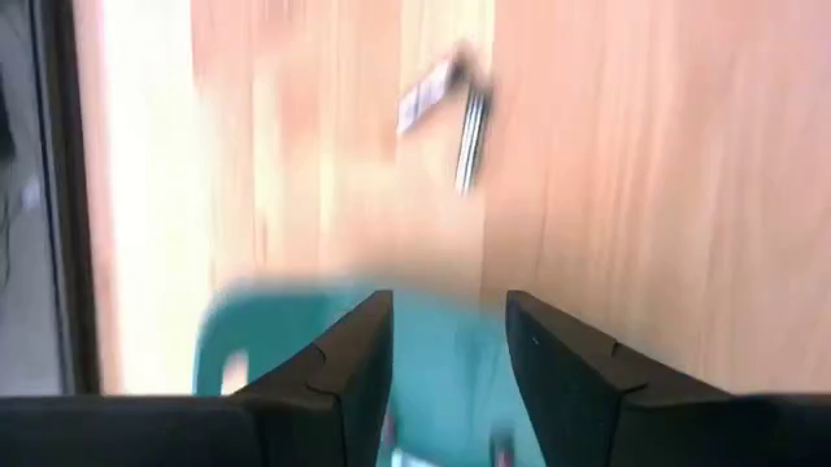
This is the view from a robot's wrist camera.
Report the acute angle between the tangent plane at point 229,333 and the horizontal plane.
70°
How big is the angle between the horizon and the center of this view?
66°
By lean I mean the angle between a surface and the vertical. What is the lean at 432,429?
89°
